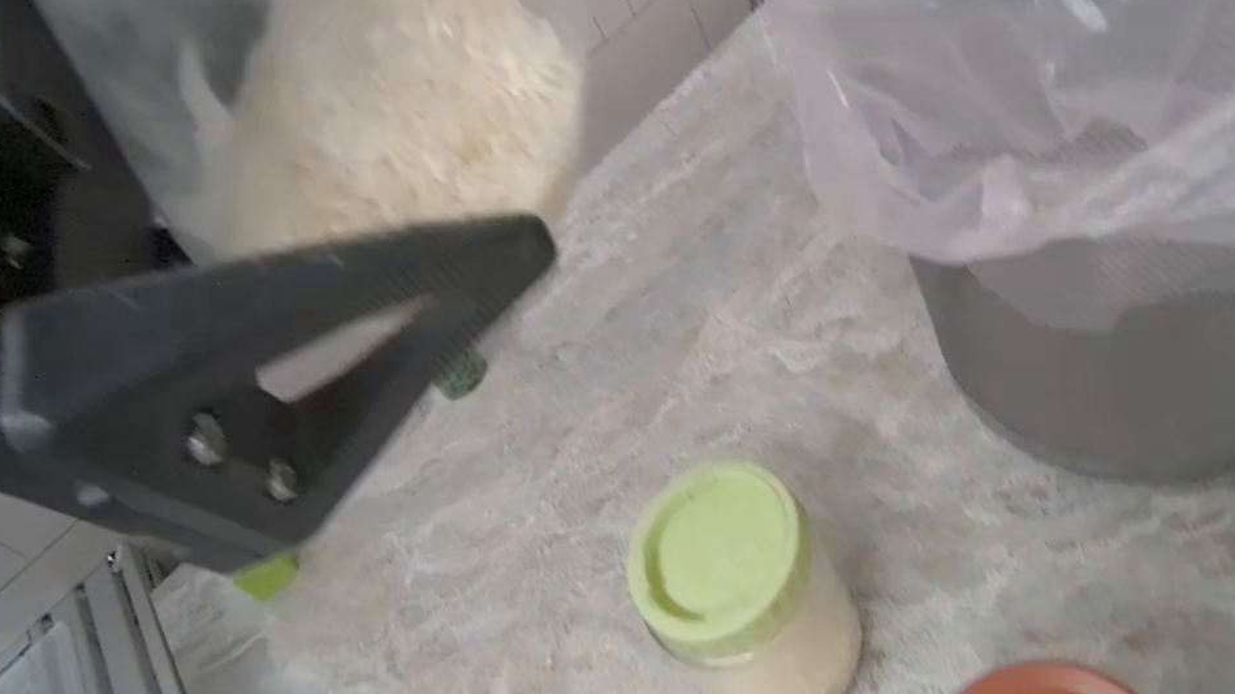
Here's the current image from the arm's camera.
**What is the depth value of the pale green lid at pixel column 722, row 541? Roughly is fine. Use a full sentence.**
Seen from the camera, the pale green lid at pixel column 722, row 541 lies at a depth of 38 cm.

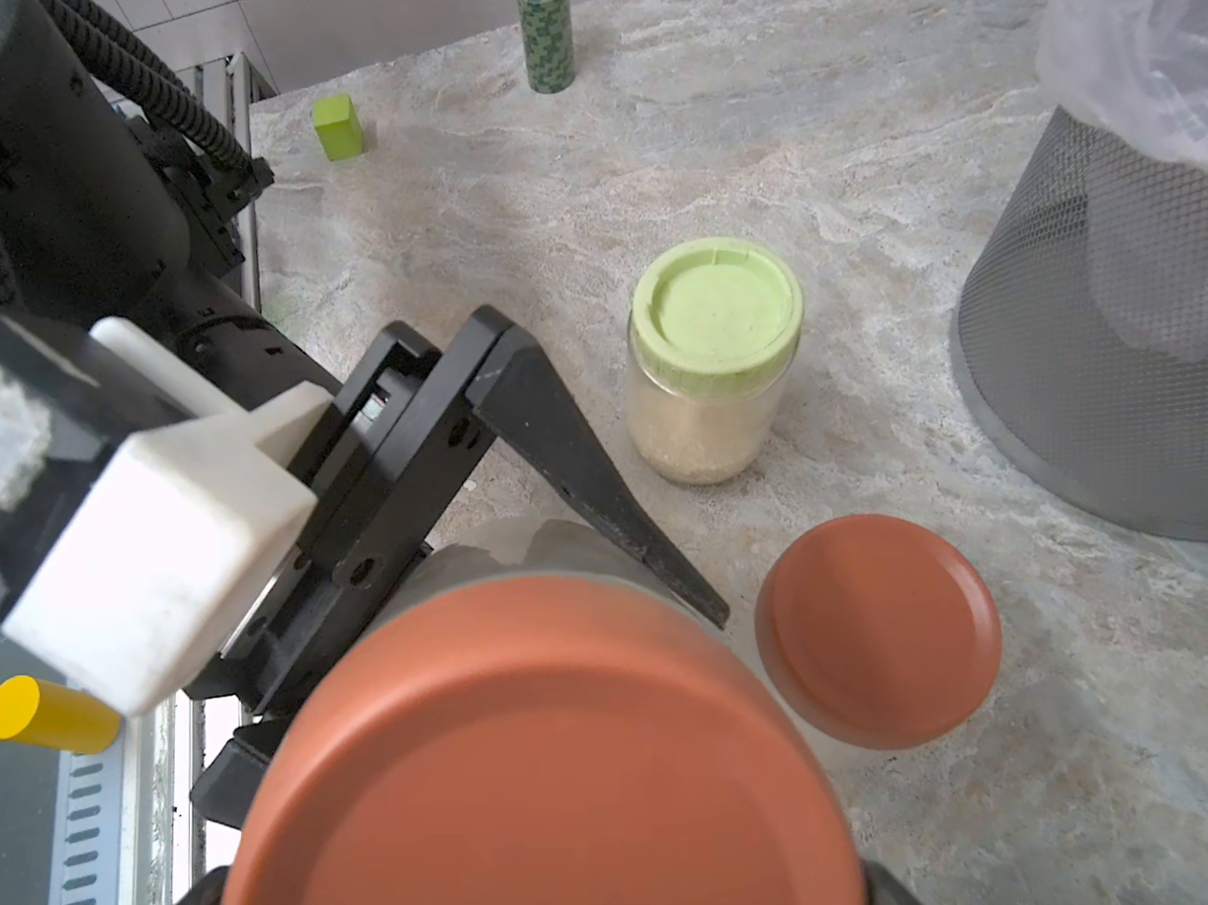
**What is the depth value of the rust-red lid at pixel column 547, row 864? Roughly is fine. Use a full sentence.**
Seen from the camera, the rust-red lid at pixel column 547, row 864 lies at a depth of 8 cm.

